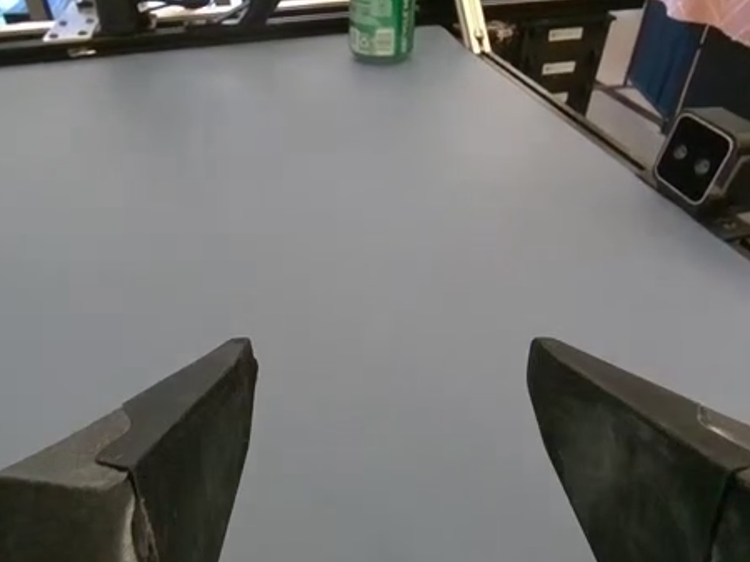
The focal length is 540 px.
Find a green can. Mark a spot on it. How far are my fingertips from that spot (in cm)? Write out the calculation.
Where the fingertips would meet: at (391, 367), depth ~ 11.0 cm
Green can: at (382, 17), depth ~ 51.5 cm
Ahead = object depth - fingertip depth = 51.5 - 11.0 = 40.5 cm
Right of the fingertips ~ 2.9 cm
Down from the fingertips ~ -26.3 cm
Straight-line distance = sqrt(ahead**2 + right**2 + down**2) = sqrt(40.5**2 + 2.9**2 + (-26.3)**2) = 48.4 cm
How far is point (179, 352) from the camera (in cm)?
25.0
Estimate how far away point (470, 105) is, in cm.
48.0
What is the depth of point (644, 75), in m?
2.594
